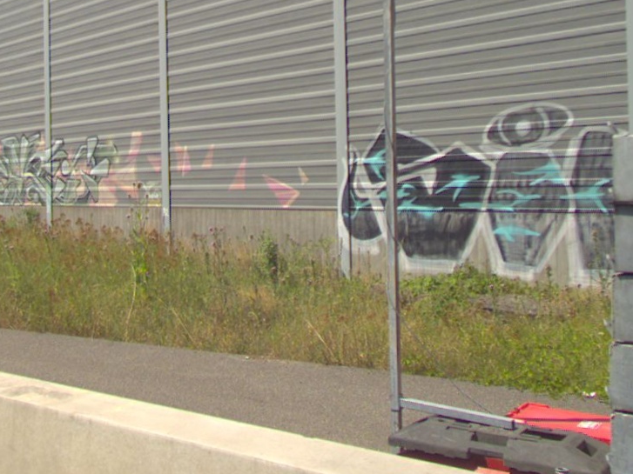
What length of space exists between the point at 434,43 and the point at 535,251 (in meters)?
2.87

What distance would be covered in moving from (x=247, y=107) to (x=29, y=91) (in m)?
6.87

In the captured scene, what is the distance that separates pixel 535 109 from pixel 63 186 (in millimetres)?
10281

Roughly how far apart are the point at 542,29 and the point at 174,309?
5.40m

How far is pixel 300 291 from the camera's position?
9920mm

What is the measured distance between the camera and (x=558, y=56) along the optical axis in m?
10.5

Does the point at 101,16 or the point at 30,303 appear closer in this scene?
the point at 30,303

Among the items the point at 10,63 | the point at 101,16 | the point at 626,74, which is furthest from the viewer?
the point at 10,63

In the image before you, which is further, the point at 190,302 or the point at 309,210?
the point at 309,210

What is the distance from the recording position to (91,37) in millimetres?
16586

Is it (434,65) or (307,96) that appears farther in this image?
(307,96)

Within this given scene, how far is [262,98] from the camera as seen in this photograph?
13.7 metres

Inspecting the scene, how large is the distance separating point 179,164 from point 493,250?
19.7ft

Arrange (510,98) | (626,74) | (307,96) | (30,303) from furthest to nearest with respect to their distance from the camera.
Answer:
(307,96)
(510,98)
(626,74)
(30,303)

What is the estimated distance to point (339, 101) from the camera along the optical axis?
41.6ft

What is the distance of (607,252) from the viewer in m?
9.92

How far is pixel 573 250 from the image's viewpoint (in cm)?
1072

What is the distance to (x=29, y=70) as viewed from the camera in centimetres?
1830

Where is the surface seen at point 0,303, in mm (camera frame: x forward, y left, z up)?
(9029, 3400, -731)

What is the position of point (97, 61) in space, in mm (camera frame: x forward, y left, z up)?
(16526, 4277, 3354)

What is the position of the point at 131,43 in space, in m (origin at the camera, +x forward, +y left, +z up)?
(15.79, 3.43, 3.53)

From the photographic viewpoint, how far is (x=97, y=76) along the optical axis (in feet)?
54.3

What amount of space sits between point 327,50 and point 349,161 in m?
1.62
